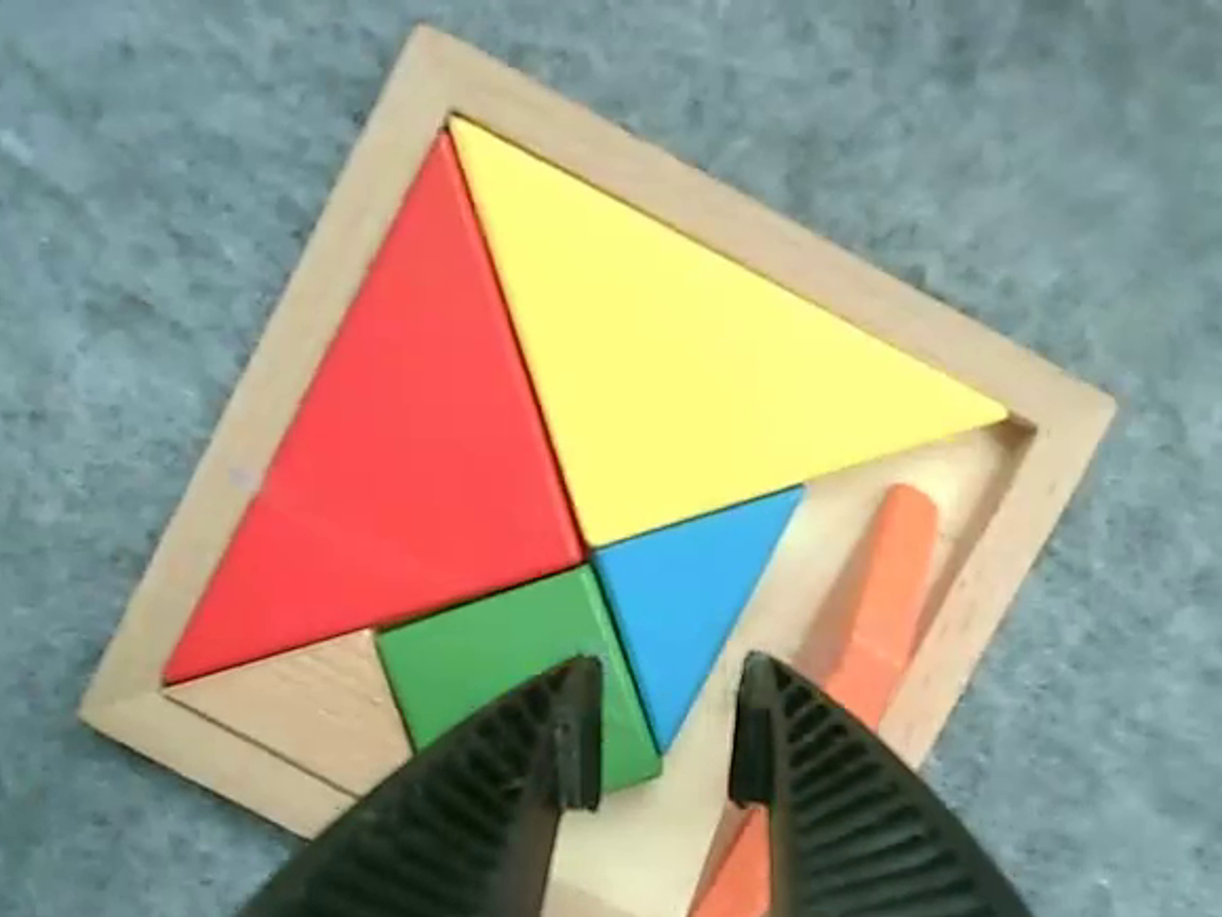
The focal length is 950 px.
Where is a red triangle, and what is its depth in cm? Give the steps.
Location: (390, 464)
Endpoints: (300, 405), (582, 548)
Size in pixels = √((582 − 300)² + (548 − 405)²) = 316 px
Actual size ≈ 4.9 cm
Distance from the camera = focal length × actual size ÷ size in pixels = 950 × 4.9 ÷ 316 = 14.7 cm
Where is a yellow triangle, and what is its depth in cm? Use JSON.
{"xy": [683, 359], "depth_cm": 14.6}
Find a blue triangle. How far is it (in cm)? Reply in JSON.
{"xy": [683, 591], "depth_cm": 14.8}
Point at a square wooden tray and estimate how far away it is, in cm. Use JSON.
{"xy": [277, 376], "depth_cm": 14.6}
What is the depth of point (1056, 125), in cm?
15.4
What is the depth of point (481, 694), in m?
0.148
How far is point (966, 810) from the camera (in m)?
0.159
